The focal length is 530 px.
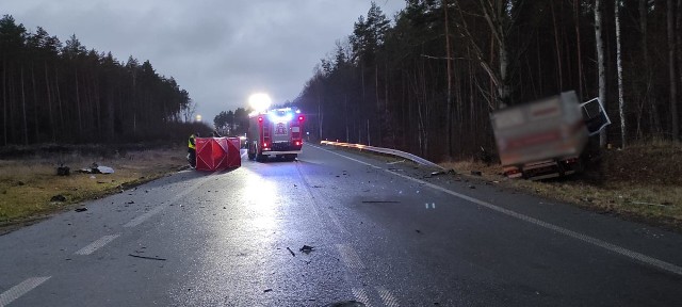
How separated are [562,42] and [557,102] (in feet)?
120

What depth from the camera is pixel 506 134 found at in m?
5.24

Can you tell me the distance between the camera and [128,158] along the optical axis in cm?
3728

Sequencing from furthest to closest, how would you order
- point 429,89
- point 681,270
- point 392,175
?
point 429,89 > point 392,175 > point 681,270

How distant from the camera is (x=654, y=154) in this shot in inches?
593

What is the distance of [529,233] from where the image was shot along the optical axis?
7.66m

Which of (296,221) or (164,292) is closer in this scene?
(164,292)

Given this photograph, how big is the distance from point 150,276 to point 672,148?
15.2m

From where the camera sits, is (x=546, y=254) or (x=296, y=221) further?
(x=296, y=221)

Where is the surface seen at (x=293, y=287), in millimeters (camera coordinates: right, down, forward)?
(-483, 1361, 5352)

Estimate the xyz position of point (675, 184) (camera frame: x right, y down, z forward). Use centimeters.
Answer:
(819, 77, 1288)

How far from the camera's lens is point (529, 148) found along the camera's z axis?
5102 mm

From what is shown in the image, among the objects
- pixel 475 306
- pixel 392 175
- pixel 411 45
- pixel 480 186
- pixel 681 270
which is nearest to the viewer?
pixel 475 306

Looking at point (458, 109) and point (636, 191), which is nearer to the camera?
point (636, 191)

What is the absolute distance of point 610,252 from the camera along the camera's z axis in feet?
21.1

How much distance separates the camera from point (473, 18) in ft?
76.2

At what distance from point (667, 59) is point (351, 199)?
2308 centimetres

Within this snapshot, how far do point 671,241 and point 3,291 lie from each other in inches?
313

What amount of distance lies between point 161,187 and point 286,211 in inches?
302

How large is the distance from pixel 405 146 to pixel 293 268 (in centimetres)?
5487

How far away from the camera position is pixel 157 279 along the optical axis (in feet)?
18.7

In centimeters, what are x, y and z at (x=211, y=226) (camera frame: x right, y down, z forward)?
(-224, 126, 909)

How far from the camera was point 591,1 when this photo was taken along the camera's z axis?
28.2m
